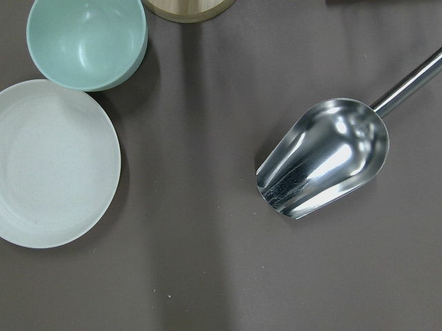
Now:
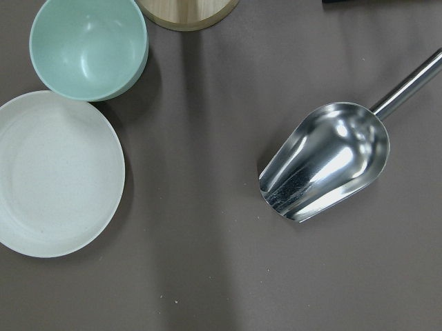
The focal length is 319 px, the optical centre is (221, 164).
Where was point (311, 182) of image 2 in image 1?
[308, 179]
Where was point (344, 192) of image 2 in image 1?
[341, 189]
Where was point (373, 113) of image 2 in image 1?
[373, 110]
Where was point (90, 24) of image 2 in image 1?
[88, 13]
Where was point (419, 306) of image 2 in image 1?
[414, 306]
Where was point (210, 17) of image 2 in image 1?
[211, 9]
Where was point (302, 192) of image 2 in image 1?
[299, 188]
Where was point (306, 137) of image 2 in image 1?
[305, 133]
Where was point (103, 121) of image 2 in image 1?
[100, 111]
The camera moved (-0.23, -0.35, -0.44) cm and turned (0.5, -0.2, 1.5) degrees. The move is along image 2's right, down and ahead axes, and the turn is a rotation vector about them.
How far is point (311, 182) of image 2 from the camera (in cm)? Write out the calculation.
Match in image 1: (308, 179)
Lens distortion: small
With the camera's turn undone = (308, 179) rotated by (-0.5, 0.2, -1.5) degrees = (310, 180)
Disparity in y = 180 - 182 = -2 px, too small to triangulate
Depth ~ 35.4 cm
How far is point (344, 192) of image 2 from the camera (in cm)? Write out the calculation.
Match in image 1: (341, 189)
Lens distortion: small
With the camera's turn undone = (341, 189) rotated by (-0.5, 0.2, -1.5) degrees = (343, 189)
Disparity in y = 189 - 192 = -3 px, too small to triangulate
Depth ~ 34.6 cm
